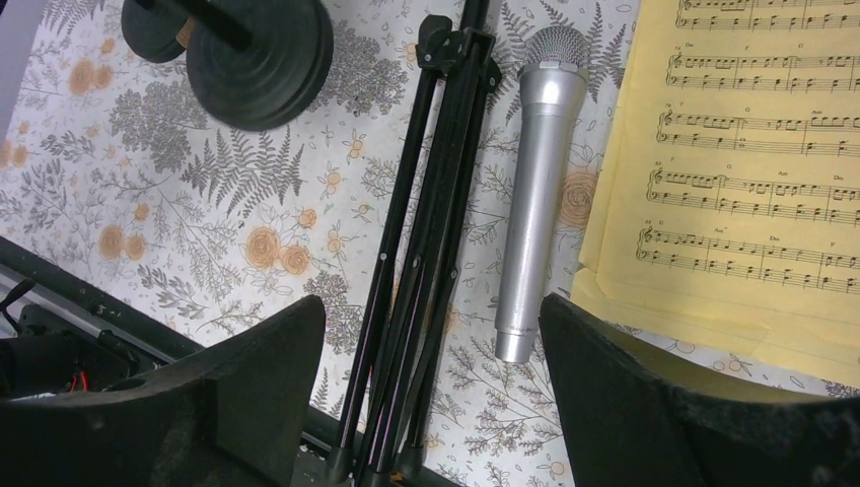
After the wrist spins the camera half a turn around its viewing axis, where would the silver microphone be relative to the yellow sheet music: right or left?
1) left
2) right

2

Approaching the silver microphone to sweep it apart from the yellow sheet music: come at it from the left or right, in camera terms?
1) right
2) left

1

Scrolling through this picture from its upper end, which of the black disc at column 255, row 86 or the yellow sheet music do you come across first?
1) the yellow sheet music
2) the black disc

2

If the photo is trimmed a little at a time from the top, which of the black disc or the yellow sheet music gets cut off first?
1) the black disc
2) the yellow sheet music

1

